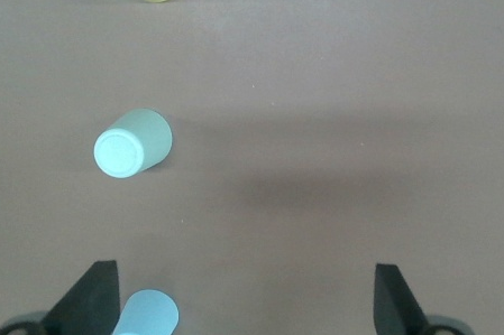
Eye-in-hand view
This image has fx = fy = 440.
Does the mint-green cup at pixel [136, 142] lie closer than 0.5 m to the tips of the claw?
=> Yes.
